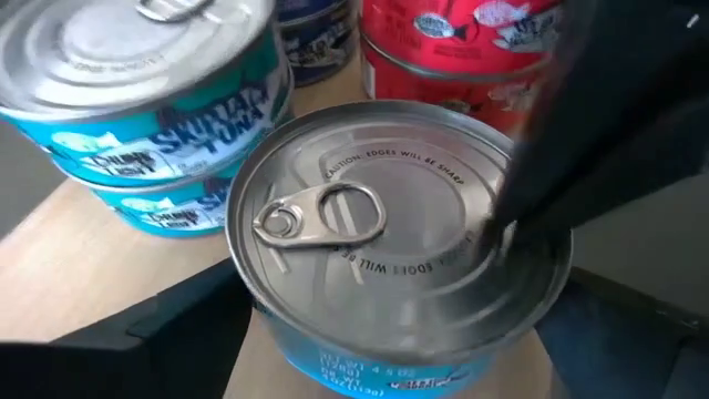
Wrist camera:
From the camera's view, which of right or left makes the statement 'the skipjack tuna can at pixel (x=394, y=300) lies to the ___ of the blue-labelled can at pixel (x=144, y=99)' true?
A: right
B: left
A
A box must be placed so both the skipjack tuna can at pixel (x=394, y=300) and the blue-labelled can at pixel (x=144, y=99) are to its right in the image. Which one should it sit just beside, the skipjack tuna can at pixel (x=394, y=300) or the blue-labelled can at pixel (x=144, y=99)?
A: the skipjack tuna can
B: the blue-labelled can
B
